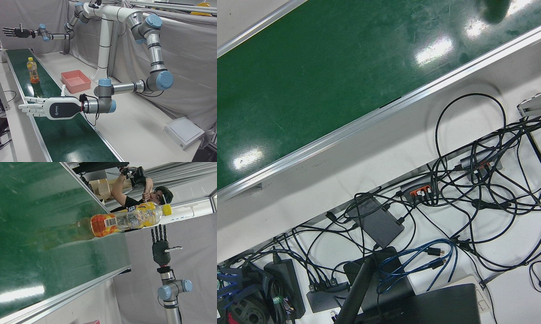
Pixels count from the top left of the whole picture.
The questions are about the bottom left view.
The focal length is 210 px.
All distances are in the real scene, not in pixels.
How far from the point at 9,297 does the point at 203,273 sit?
5.374 feet

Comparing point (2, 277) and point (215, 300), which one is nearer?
point (2, 277)

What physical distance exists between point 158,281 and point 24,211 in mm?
1535

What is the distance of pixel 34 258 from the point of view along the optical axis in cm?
24.5

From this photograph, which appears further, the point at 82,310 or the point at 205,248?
the point at 205,248

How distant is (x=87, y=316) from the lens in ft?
3.206

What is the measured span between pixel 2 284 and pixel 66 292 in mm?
146

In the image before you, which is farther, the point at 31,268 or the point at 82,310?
the point at 82,310

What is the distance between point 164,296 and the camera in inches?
46.40

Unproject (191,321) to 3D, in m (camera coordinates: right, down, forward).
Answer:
(0.619, 0.588, 1.608)

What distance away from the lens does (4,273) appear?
18.9 centimetres

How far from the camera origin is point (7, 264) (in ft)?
0.642

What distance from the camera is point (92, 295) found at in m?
1.108

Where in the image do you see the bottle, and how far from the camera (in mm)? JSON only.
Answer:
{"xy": [128, 219], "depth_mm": 586}

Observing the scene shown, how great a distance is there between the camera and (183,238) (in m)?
1.649

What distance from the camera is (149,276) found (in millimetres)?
1671

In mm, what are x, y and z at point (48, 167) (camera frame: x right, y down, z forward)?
(-99, -125, 339)

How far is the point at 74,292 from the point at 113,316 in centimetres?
121.7
